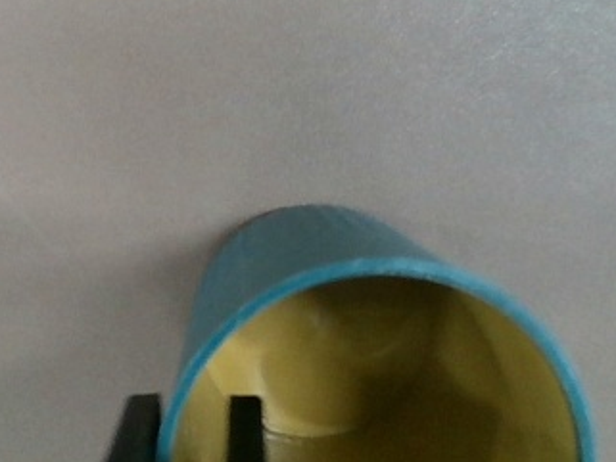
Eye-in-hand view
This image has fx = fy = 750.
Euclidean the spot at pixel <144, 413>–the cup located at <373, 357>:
0.091 meters
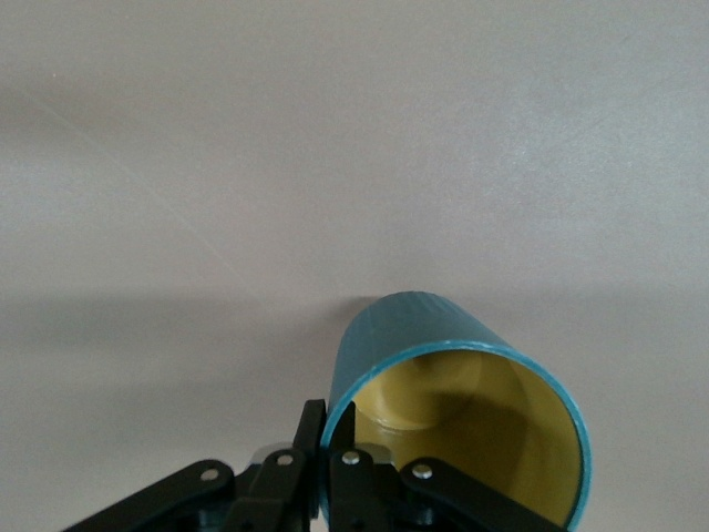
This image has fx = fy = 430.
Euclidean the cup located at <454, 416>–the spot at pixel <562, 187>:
0.143 meters
